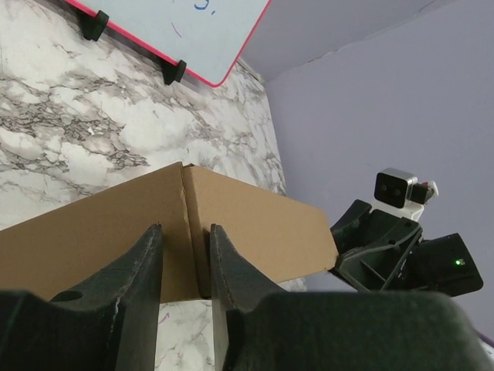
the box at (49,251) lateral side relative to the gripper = left
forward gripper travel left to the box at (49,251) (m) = 0.012
